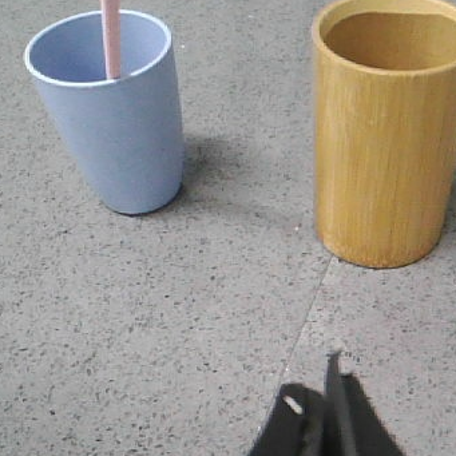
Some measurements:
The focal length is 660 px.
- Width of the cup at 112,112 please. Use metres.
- Around 0.073 m, I'd say.
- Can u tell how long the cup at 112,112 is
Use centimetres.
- around 11.9 cm
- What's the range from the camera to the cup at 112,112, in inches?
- It's 13.9 in away.
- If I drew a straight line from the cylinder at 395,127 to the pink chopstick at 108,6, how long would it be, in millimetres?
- approx 141 mm
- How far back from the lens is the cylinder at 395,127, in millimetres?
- About 315 mm.
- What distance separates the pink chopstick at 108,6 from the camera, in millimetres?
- It's roughly 295 mm from the lens.
